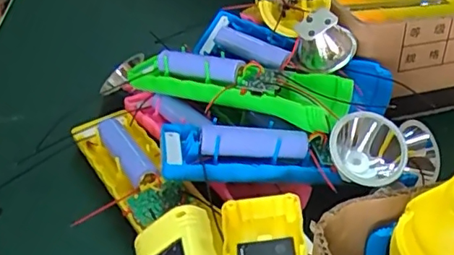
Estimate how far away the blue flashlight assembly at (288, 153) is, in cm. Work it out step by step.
Endpoints: (161, 148), (408, 148)
True span ≈ 14.5 cm
Span in the image = 408 - 161 = 247 px
Focal length ≈ 550 px
Depth = focal length · true span / span in the image = 550 · 14.5 / 247 = 32.3 cm
